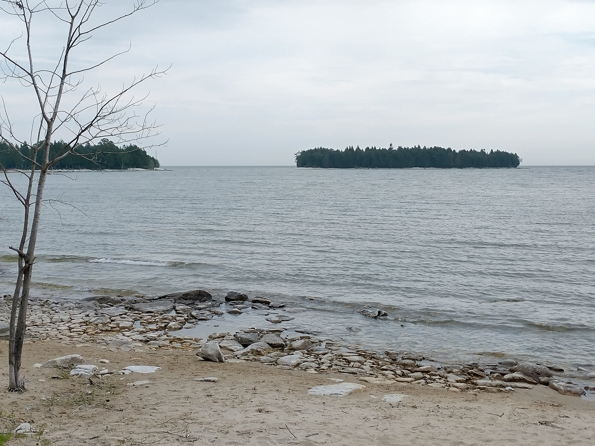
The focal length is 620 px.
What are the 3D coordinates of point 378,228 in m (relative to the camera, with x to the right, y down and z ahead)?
(4.91, 0.31, 37.54)

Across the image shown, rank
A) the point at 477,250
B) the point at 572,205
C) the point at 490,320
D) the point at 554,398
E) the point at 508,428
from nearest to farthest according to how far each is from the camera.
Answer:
the point at 508,428 < the point at 554,398 < the point at 490,320 < the point at 477,250 < the point at 572,205

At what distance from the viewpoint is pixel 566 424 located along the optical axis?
8.26m

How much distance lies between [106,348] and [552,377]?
8402mm

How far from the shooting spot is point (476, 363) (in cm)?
1189

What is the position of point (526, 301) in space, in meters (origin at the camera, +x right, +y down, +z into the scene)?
(6.29, 2.16, 17.11)

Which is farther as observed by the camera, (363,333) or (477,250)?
(477,250)

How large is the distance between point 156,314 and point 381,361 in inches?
252

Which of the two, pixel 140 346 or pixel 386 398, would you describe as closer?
pixel 386 398

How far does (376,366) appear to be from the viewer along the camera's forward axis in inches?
448

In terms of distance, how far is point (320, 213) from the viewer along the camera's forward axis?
47.8 metres

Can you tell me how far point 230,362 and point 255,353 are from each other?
0.78 m

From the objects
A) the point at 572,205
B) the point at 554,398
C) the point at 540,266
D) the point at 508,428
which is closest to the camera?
the point at 508,428

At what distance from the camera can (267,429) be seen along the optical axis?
729 cm

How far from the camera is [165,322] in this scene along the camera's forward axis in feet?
48.0

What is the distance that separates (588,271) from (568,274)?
1034mm

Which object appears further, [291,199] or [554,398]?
[291,199]

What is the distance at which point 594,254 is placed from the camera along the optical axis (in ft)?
85.6

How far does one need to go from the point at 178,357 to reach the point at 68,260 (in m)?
15.2

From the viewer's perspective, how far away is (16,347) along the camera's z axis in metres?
8.14

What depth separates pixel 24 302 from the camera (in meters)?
8.06

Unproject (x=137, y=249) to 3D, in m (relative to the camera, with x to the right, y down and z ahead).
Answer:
(-7.43, 1.24, 28.54)

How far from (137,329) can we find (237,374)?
4331mm
